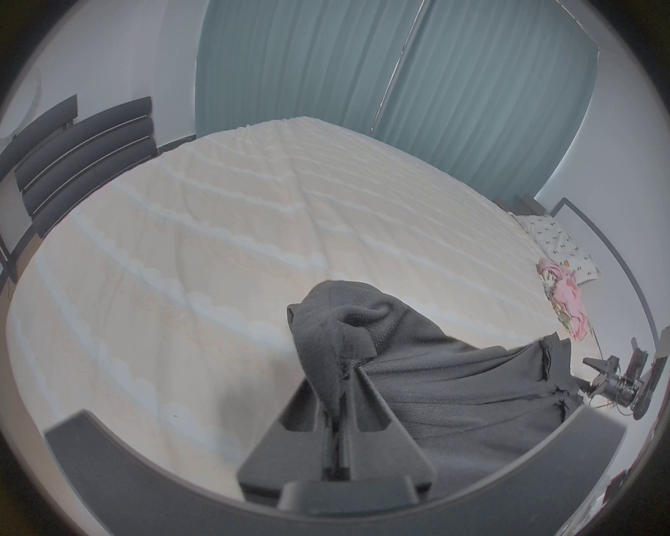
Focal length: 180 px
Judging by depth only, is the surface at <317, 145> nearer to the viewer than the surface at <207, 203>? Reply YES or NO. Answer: NO
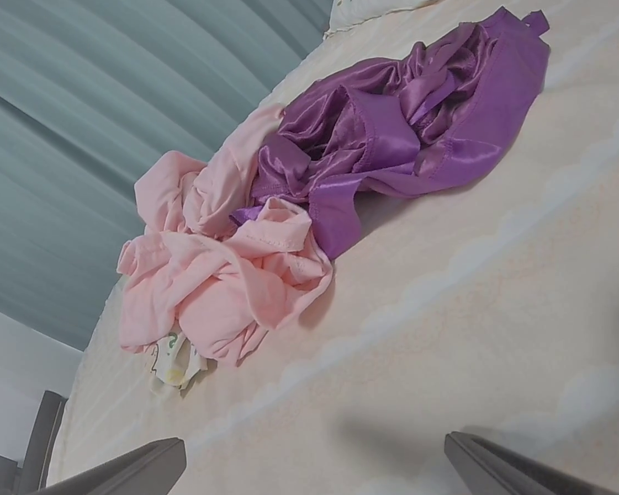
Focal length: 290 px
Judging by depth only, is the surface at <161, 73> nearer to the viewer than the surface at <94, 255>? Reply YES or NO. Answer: YES
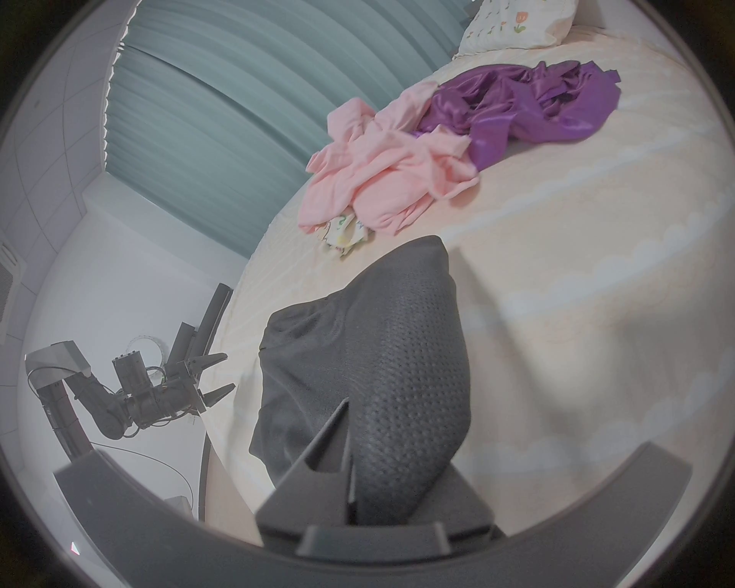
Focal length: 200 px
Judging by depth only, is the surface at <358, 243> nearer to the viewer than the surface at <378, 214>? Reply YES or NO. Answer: NO
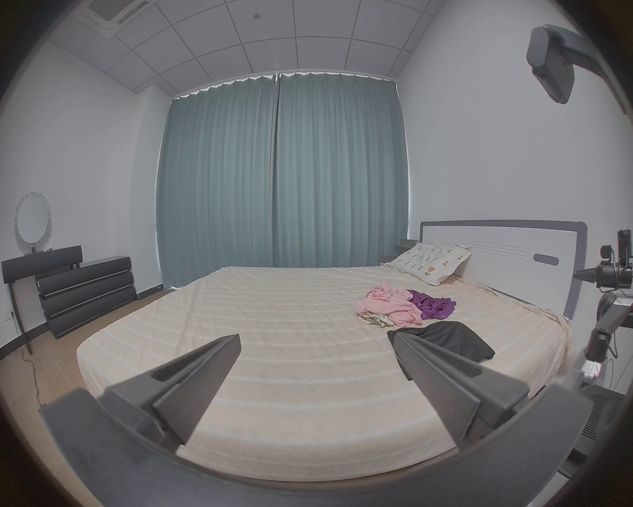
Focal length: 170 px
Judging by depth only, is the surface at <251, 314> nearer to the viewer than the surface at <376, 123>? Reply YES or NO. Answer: YES
